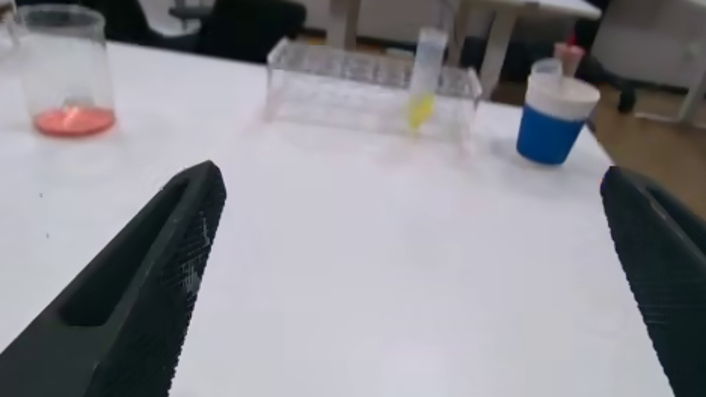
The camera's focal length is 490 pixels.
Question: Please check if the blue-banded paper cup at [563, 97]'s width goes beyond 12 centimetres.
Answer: no

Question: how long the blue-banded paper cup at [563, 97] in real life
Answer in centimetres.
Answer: 9.8 centimetres

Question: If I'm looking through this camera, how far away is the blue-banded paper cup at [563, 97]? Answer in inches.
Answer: 20.1 inches

